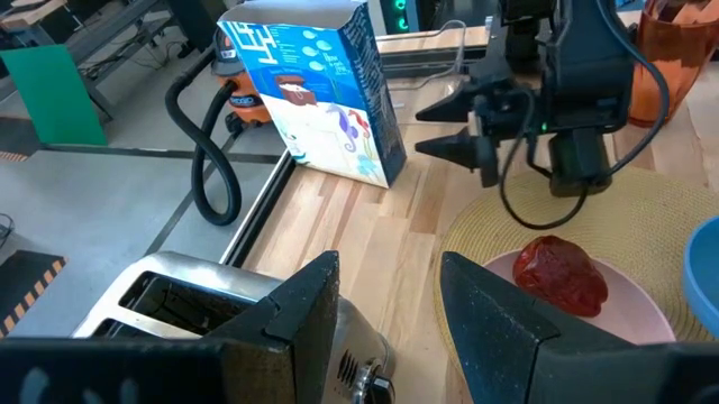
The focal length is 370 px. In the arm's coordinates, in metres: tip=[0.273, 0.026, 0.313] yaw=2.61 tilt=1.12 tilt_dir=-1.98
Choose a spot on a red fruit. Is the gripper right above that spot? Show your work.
Red fruit: at (555, 274)
Going straight down, the gripper lands: below the picture
Gap right in the picture ~ 0.117 m
Gap up in the picture ~ 0.130 m
Picture right, in the arm's axes = (cos(yaw), sin(yaw)) = (cos(2.61), sin(2.61)) = (-0.862, 0.507)
Picture up, in the arm's axes = (-sin(yaw), cos(yaw)) = (-0.507, -0.862)
Move = gap right * picture right + gap up * picture up = 0.117 * (-0.862, 0.507) + 0.130 * (-0.507, -0.862) = (-0.167, -0.053) m
New position = tip + move = (0.273, 0.026) + (-0.167, -0.053) = (0.106, -0.027) m
Length of the move = sqrt((-0.167)**2 + (-0.053)**2) = 0.175 m
Lined up (within 0.02 m)? 0.175 >= 0.02, so no
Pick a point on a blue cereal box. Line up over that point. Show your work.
Blue cereal box: at (306, 45)
Going straight down, the gripper lands: below the picture
Gap right in the picture ~ -0.099 m
Gap up in the picture ~ 0.378 m
Picture right, in the arm's axes = (cos(yaw), sin(yaw)) = (cos(2.61), sin(2.61)) = (-0.862, 0.507)
Picture up, in the arm's axes = (-sin(yaw), cos(yaw)) = (-0.507, -0.862)
Move = gap right * picture right + gap up * picture up = -0.099 * (-0.862, 0.507) + 0.378 * (-0.507, -0.862) = (-0.106, -0.376) m
New position = tip + move = (0.273, 0.026) + (-0.106, -0.376) = (0.167, -0.350) m
Length of the move = sqrt((-0.106)**2 + (-0.376)**2) = 0.391 m
Lined up before moving (within 0.02 m)? 0.391 >= 0.02, so no
